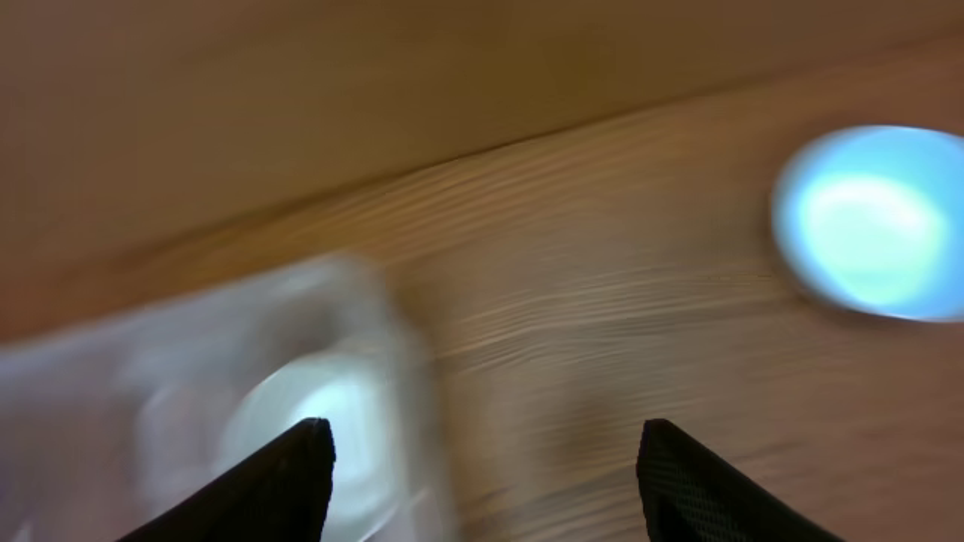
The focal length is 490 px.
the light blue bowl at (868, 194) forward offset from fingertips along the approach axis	25.6cm.
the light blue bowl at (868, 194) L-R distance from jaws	Right: 26.9cm.
